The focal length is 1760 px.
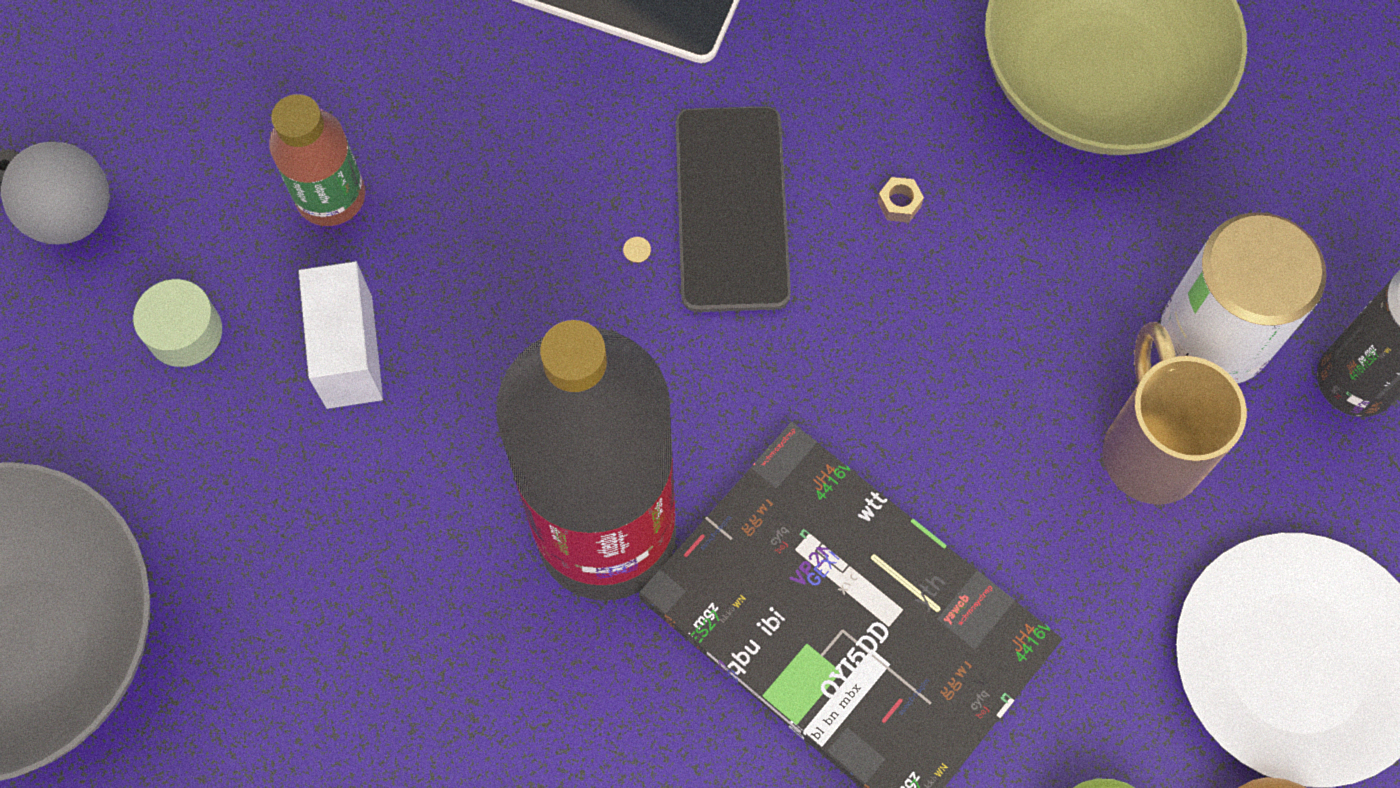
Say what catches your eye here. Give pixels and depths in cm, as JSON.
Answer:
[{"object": "book", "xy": [849, 619], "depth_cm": 106.9}]

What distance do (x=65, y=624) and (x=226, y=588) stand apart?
99 millimetres

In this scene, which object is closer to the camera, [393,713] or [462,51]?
[393,713]

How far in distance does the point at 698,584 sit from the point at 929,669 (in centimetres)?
14.9

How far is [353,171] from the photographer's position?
1.15 m

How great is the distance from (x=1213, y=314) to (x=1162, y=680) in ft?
0.74

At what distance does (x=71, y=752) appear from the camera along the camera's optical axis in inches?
41.68

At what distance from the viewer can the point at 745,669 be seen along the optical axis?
1.06 m

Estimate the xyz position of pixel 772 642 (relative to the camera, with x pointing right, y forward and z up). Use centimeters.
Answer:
(4.4, 106.4, -15.0)

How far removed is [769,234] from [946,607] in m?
0.28

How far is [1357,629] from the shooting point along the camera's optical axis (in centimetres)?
108.1

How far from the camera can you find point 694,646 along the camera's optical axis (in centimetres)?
108.1

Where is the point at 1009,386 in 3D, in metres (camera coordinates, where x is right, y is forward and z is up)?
(0.201, 1.140, 0.005)

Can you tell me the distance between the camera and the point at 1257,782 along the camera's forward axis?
3.310ft

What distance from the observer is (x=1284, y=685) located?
1.07m

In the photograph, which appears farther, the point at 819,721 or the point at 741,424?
the point at 741,424

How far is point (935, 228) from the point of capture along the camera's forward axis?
1180 millimetres

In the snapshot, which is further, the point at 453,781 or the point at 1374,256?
the point at 1374,256
